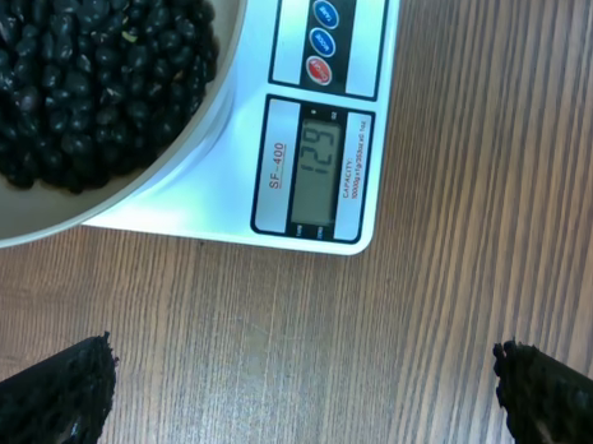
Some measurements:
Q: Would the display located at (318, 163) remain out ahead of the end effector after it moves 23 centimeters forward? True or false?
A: false
